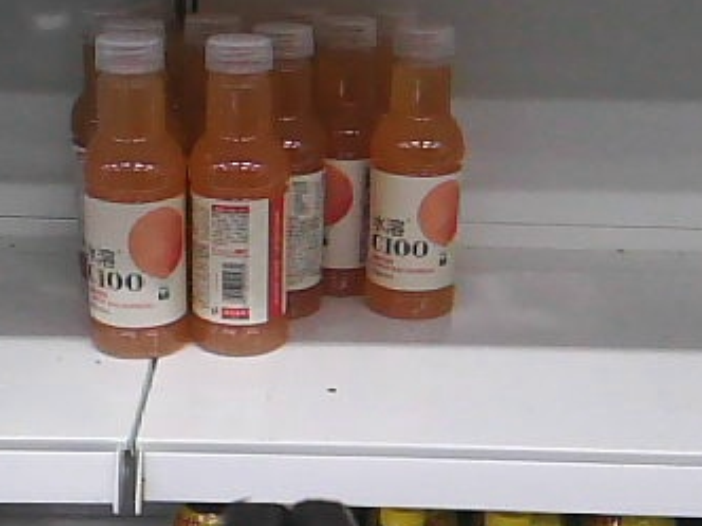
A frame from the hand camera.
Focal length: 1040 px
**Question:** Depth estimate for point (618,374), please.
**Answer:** 67.4 centimetres

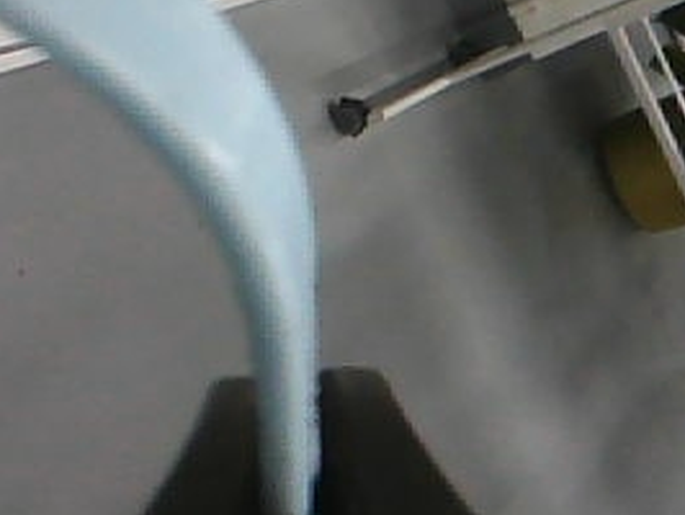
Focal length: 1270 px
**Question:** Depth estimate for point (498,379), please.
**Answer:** 212.8 centimetres

